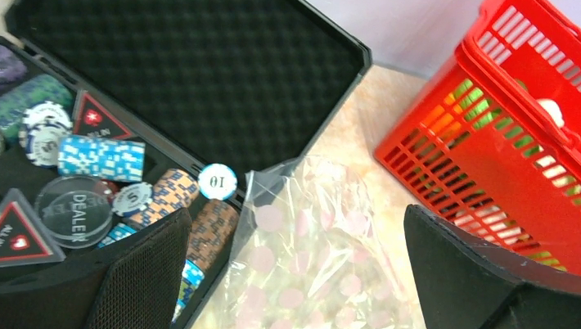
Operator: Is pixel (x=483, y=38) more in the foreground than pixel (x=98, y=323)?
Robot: No.
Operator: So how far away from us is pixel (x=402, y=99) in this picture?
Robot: 68.3 centimetres.
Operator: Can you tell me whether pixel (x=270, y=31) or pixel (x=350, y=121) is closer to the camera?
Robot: Pixel (x=270, y=31).
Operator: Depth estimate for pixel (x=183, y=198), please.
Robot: 34.8 centimetres.
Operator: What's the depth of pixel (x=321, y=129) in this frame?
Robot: 38.4 centimetres.
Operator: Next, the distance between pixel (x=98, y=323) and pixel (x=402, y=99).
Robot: 67.7 centimetres.
